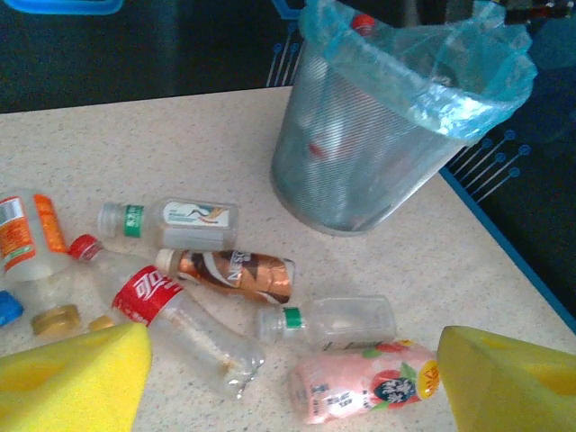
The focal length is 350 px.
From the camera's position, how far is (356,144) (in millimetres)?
388

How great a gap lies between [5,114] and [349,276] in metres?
0.544

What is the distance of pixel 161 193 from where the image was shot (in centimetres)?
49.6

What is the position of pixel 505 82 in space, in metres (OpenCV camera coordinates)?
(0.245, -0.150, 0.390)

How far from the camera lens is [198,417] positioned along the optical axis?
359 millimetres

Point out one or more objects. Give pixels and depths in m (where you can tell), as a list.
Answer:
- pink bottle [360, 390]: 0.368 m
- clear green-capped bottle [328, 322]

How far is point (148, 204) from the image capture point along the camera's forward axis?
480 millimetres

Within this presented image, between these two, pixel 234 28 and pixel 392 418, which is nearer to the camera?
pixel 392 418

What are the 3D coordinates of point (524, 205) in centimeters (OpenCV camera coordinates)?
(43.0, -1.8, 63.2)

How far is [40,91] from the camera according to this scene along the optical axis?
1.624 feet

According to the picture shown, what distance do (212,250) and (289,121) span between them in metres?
0.194

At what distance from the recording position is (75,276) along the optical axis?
401mm

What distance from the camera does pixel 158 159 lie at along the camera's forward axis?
1.729 feet

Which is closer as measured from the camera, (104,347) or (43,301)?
(104,347)

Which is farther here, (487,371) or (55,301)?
(55,301)

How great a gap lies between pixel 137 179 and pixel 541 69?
650mm

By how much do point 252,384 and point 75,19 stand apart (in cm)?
50.3

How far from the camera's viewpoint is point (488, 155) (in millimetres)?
663
